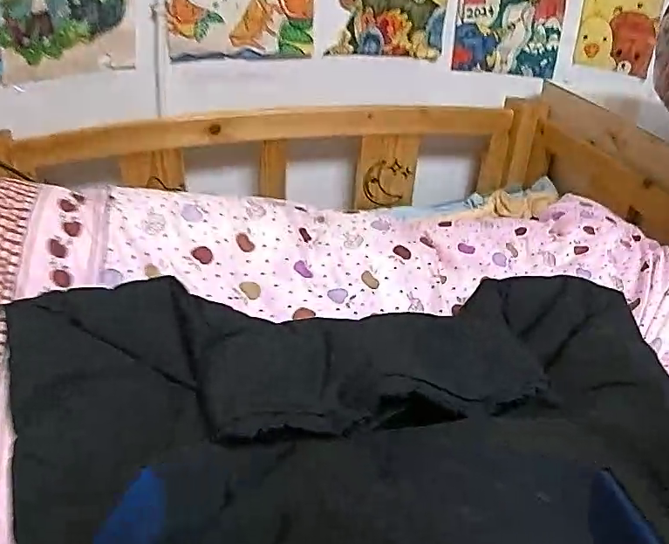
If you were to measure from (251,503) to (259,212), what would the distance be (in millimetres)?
325

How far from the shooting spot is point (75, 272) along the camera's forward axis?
0.403 meters

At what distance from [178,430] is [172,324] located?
0.088 m

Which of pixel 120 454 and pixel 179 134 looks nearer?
pixel 120 454

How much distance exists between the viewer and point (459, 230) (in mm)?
589

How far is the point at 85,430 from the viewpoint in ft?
0.900

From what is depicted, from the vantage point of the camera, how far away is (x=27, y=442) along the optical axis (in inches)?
10.36

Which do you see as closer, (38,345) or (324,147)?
(38,345)

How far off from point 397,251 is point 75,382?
332 millimetres

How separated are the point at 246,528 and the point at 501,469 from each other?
13.5 centimetres

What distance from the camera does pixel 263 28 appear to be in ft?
2.910

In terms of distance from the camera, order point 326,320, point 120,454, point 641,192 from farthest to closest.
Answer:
point 641,192 → point 326,320 → point 120,454

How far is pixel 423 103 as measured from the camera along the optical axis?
1.043 m

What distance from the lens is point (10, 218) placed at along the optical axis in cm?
39.4

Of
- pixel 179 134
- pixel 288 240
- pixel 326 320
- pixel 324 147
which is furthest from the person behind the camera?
pixel 324 147

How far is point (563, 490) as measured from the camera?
0.822 ft

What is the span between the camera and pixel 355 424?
1.034 ft

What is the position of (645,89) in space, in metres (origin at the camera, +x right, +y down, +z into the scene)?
(0.769, -0.480, 1.145)

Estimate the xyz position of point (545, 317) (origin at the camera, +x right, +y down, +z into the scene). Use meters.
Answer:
(0.179, 0.037, 0.434)

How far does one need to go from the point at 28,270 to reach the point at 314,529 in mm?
303

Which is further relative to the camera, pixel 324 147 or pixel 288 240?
pixel 324 147

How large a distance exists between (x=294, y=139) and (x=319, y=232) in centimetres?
46.4

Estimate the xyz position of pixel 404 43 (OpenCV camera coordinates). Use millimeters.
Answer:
(126, -440, 963)
